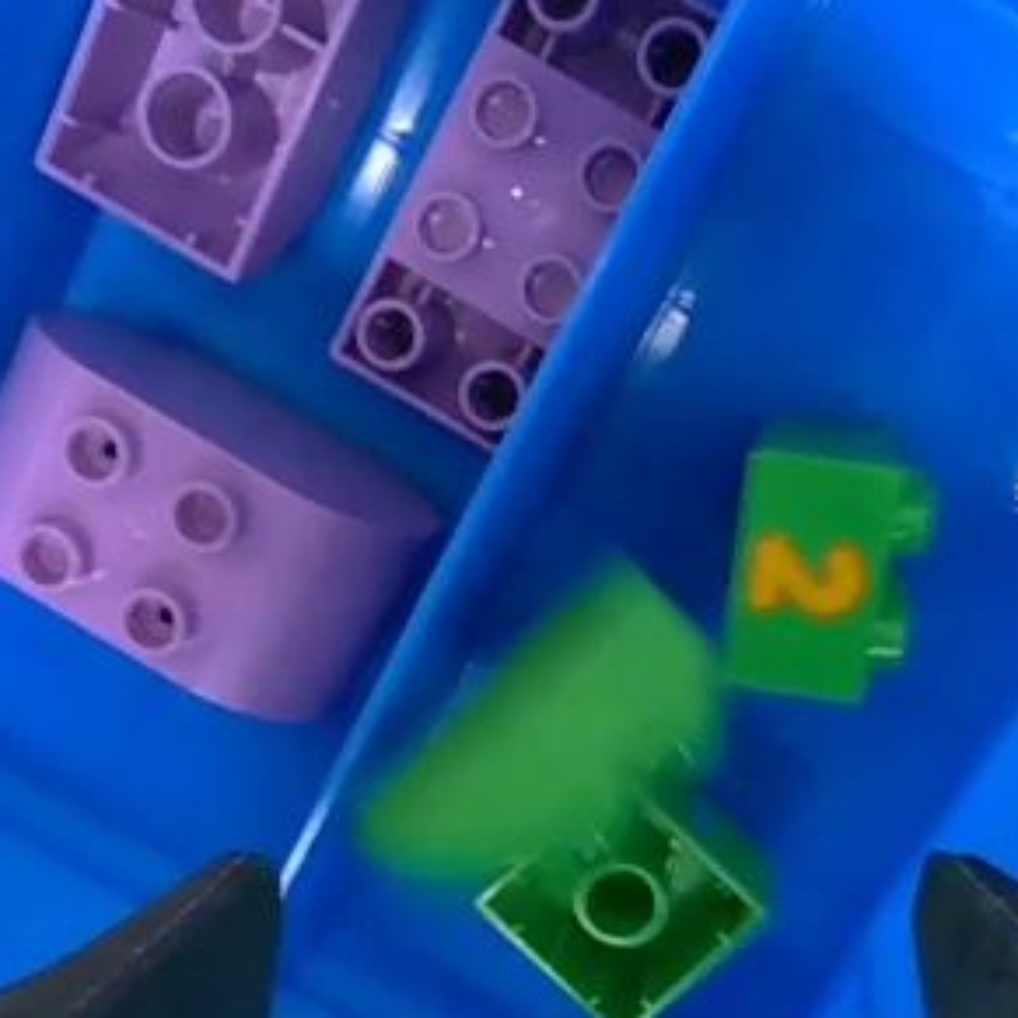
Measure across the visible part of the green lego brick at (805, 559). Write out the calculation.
Actual size ≈ 2.1 cm
Opposite edges: (735, 550), (895, 572)
Size in pixels = √((895 - 735)² + (572 - 550)²) = 162 px
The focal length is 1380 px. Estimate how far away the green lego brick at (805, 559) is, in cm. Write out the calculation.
Distance from the camera = focal length · actual size / size in pixels = 1380 · 2.1 / 162 = 17.9 cm
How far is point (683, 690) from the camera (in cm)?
18.2
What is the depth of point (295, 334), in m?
0.205
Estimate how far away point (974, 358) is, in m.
0.196
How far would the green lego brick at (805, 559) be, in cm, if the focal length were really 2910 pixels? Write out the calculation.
Distance from the camera = focal length · actual size / size in pixels = 2910 · 2.1 / 162 = 37.7 cm
